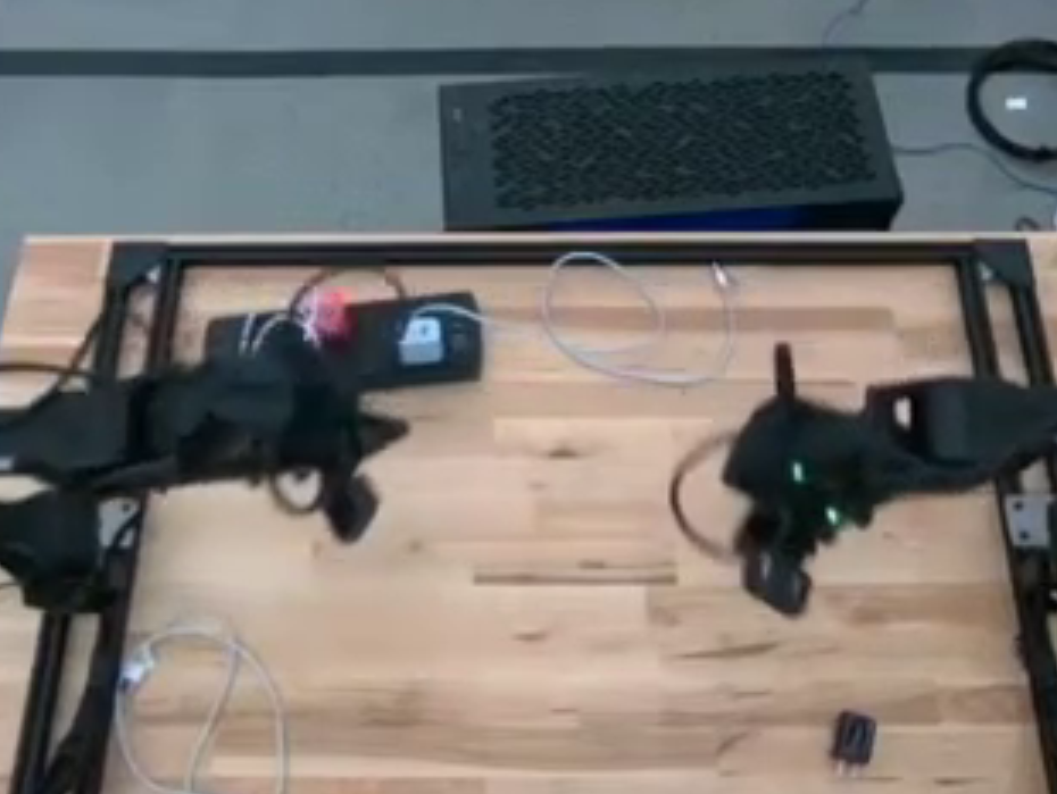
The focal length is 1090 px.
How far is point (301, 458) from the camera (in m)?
0.86
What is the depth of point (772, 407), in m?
0.78
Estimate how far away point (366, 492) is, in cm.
83.6
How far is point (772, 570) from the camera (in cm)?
82.6
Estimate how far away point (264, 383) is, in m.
0.77
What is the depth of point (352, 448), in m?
0.87
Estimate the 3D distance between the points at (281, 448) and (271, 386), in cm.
8.9
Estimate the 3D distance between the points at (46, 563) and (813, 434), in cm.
62.2
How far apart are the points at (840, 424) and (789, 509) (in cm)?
12.3
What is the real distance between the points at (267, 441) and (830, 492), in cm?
42.8
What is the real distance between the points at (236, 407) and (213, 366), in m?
0.03
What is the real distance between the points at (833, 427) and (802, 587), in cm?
15.5
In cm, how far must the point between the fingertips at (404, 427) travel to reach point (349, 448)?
8.4
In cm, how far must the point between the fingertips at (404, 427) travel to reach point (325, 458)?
9.4
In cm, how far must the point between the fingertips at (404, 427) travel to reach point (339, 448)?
9.5
